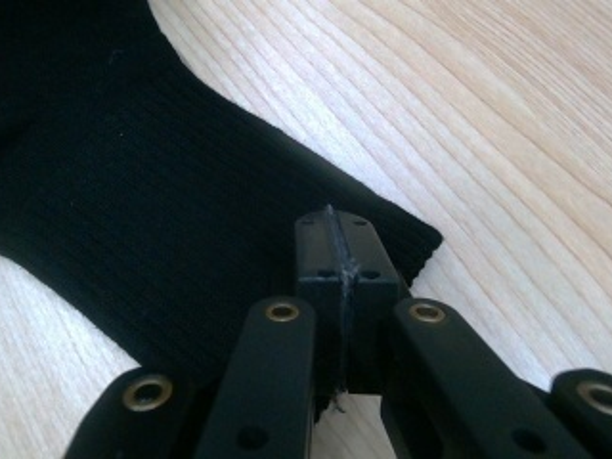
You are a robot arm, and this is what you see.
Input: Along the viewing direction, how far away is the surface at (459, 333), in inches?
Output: Roughly 2.6 inches.
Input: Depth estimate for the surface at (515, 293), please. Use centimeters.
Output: I'd say 11.8 centimeters.
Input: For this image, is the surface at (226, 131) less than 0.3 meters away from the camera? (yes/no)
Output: Yes.
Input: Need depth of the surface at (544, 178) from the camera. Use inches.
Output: It's about 5.2 inches away.
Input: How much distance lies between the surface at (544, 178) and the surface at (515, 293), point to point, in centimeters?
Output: Approximately 3.9 centimeters.
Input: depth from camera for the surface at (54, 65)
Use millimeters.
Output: 114 millimeters, roughly.
